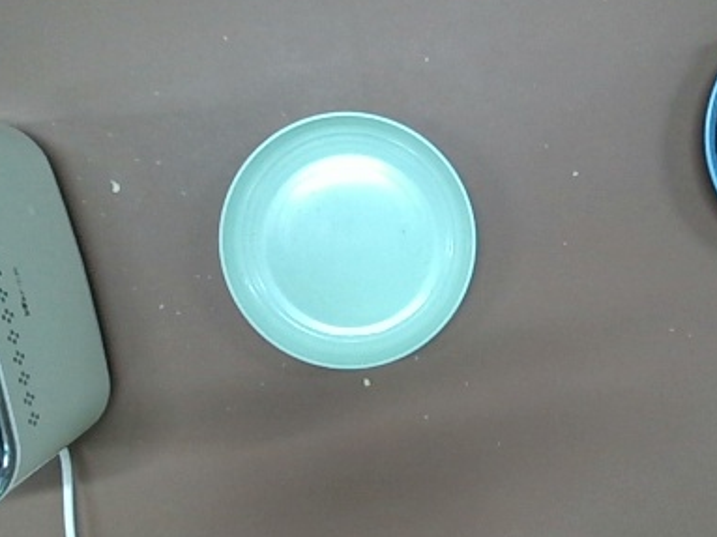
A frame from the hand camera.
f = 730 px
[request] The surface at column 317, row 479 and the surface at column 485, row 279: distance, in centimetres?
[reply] 22.1 cm
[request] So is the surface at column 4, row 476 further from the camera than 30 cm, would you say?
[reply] Yes
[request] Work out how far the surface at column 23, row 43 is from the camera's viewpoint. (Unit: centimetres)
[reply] 58.1 cm
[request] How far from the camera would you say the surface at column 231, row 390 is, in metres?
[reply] 0.604 m
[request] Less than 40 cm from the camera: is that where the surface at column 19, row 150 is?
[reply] No
